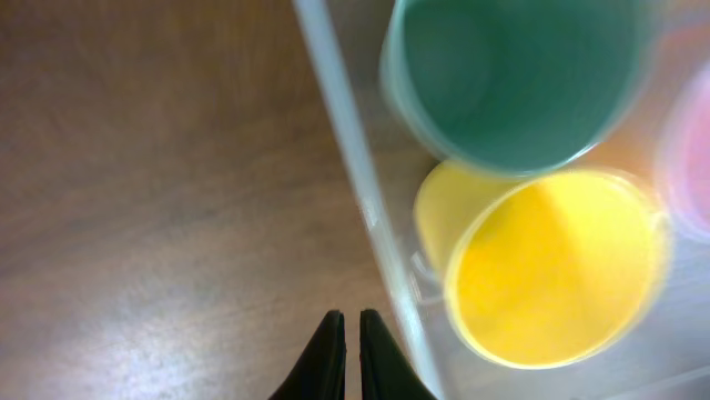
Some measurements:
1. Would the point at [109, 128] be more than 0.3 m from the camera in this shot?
no
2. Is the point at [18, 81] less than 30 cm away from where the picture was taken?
yes
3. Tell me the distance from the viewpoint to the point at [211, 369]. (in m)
0.225 m
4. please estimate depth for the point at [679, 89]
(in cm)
19.2 cm
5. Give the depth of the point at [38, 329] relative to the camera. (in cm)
20.8 cm
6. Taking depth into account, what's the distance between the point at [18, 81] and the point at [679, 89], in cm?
33.5 cm
